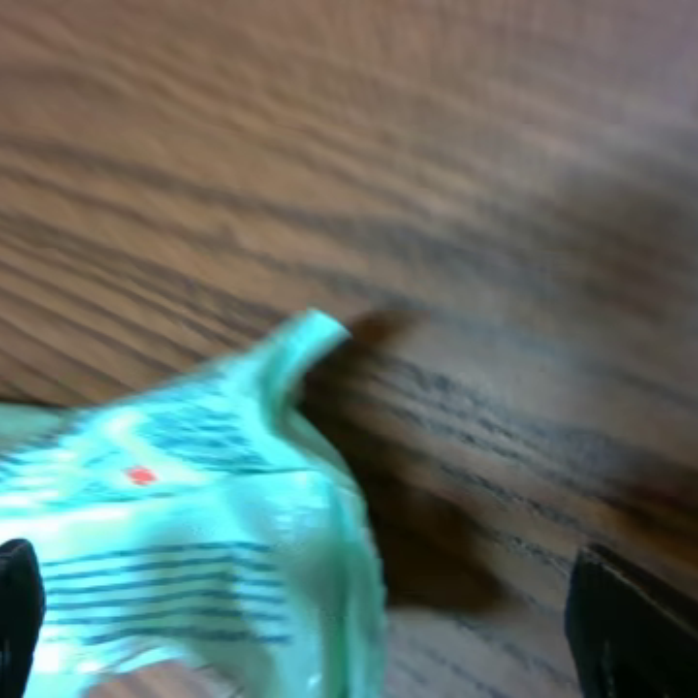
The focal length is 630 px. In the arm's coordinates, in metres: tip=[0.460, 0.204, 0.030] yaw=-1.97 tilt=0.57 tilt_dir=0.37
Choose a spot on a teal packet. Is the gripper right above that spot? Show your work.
Teal packet: pixel (179, 495)
Going straight down, the gripper lands at: (345, 537)
Error right in the image ≈ -0.034 m
Error up in the image ≈ 0.005 m
Image right, in the arm's axes = (cos(yaw), sin(yaw)) = (cos(-1.97), sin(-1.97)) = (-0.389, -0.921)
Image up, in the arm's axes = (-sin(yaw), cos(yaw)) = (0.921, -0.389)
Move = error right · image right + error up · image up = -0.034 · (-0.389, -0.921) + 0.005 · (0.921, -0.389) = (0.018, 0.029) m
New position = tip + move = (0.460, 0.204) + (0.018, 0.029) = (0.478, 0.233) m
Distance to move = √(0.018² + 0.029²) = 0.034 m
Lined up (within 0.02 m)? 0.034 ≥ 0.02, so no
